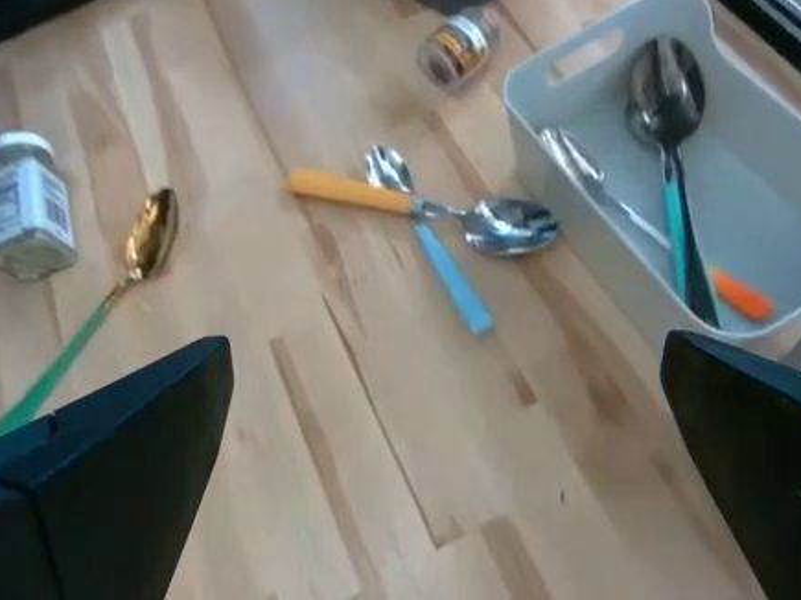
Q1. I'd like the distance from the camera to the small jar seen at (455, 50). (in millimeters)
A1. 419 millimeters

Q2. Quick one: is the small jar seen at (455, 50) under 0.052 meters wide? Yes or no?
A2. yes

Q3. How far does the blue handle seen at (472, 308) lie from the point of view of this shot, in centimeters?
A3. 35.7 centimeters

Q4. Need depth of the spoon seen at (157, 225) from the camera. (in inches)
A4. 16.1 inches

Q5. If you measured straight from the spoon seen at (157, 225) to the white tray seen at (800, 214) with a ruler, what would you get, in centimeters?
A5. 41.0 centimeters

